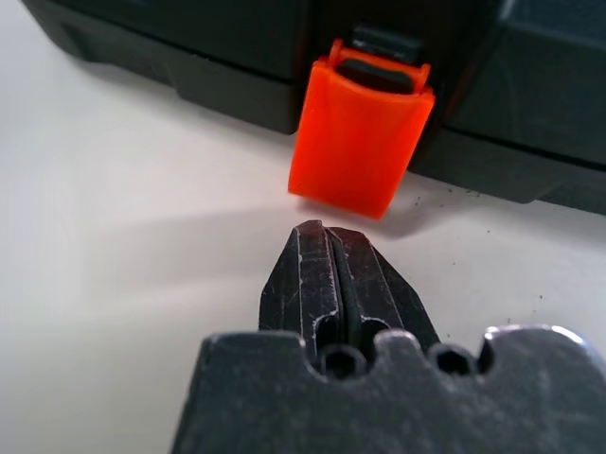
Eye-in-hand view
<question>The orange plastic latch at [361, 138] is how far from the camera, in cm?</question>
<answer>The depth is 8.4 cm.</answer>
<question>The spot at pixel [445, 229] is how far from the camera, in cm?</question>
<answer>The depth is 11.2 cm.</answer>
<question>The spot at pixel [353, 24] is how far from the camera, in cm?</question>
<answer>The depth is 7.8 cm.</answer>
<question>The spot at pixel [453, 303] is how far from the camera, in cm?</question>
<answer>The depth is 10.8 cm.</answer>
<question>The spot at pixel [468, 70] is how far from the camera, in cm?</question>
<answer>The depth is 7.2 cm.</answer>
